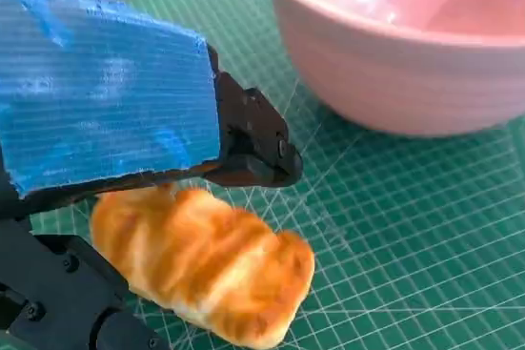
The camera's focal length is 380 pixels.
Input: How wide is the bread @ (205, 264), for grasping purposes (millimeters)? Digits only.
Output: 54
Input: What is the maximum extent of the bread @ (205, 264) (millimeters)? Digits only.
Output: 104
